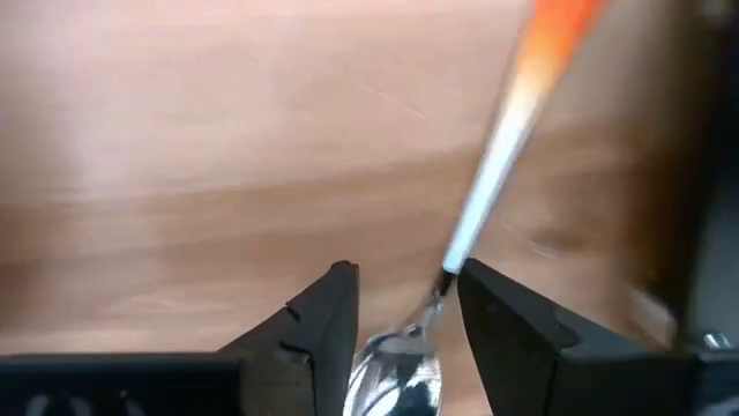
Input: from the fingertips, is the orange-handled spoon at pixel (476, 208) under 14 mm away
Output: no
